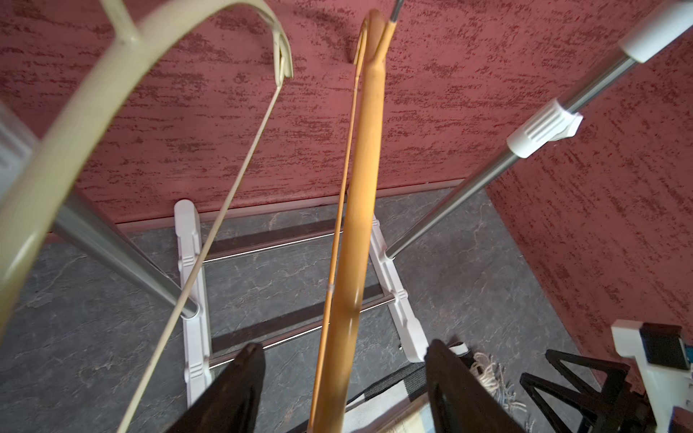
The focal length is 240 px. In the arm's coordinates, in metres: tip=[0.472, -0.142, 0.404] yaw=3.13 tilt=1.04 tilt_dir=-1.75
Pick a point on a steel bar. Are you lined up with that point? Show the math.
Steel bar: at (275, 341)
Where the gripper would land if it went straight down: (344, 351)
Gap right in the picture ~ -0.011 m
Gap up in the picture ~ 0.038 m
Picture right, in the arm's axes = (cos(yaw), sin(yaw)) = (cos(3.13), sin(3.13)) = (-1.000, 0.012)
Picture up, in the arm's axes = (-sin(yaw), cos(yaw)) = (-0.012, -1.000)
Move = gap right * picture right + gap up * picture up = -0.011 * (-1.000, 0.012) + 0.038 * (-0.012, -1.000) = (0.011, -0.038) m
New position = tip + move = (0.472, -0.142) + (0.011, -0.038) = (0.483, -0.180) m
Distance to move = sqrt(0.011**2 + (-0.038)**2) = 0.040 m
Lined up (within 0.02 m)? 0.040 >= 0.02, so no
